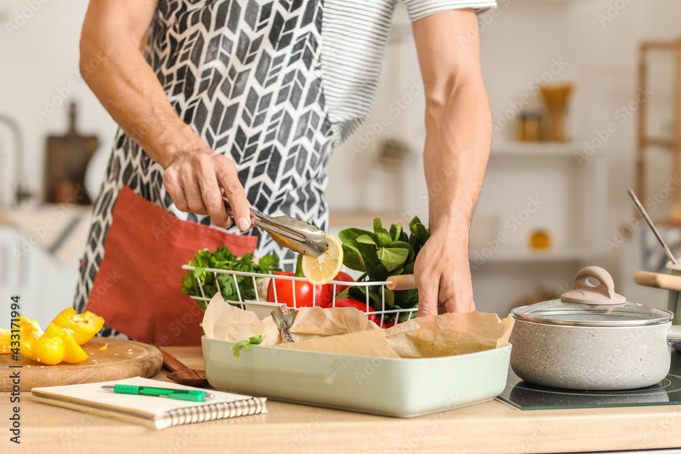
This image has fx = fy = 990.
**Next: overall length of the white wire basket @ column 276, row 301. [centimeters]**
Best guess, 35 cm.

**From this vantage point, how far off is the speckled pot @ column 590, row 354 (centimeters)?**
About 126 cm.

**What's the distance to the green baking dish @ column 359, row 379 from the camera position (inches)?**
Estimated at 45 in.

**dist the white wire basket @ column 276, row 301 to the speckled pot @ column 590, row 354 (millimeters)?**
I get 459 mm.

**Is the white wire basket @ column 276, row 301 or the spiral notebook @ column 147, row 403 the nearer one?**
The spiral notebook is nearer the lens.

